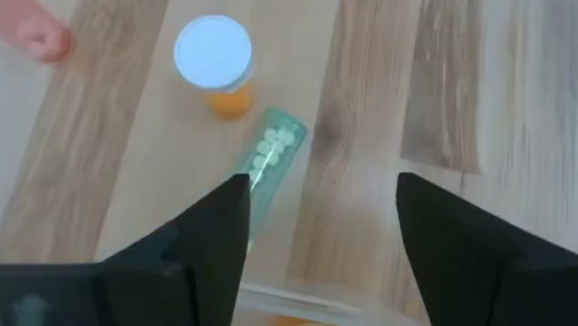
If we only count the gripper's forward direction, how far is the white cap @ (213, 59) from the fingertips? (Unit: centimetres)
Estimated 2.7 centimetres.

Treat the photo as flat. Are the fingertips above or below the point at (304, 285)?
In the photo, the fingertips are above the point at (304, 285).

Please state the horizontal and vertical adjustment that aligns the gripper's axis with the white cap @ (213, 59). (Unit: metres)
The gripper should go 0.031 metres to the left and 0.032 metres up.

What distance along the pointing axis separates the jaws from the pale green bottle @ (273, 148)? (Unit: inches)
Roughly 2.7 inches.

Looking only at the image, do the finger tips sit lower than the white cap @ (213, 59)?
Yes.

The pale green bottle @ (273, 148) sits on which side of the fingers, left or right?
Left, that's it.

